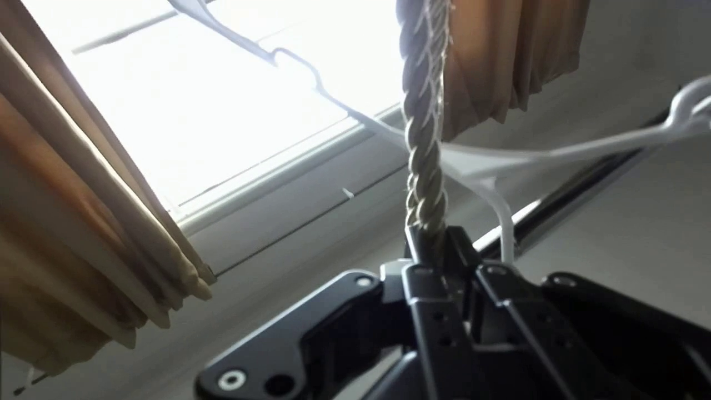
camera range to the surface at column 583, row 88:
1.63 m
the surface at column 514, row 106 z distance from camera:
1.30 m
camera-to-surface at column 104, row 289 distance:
0.93 m
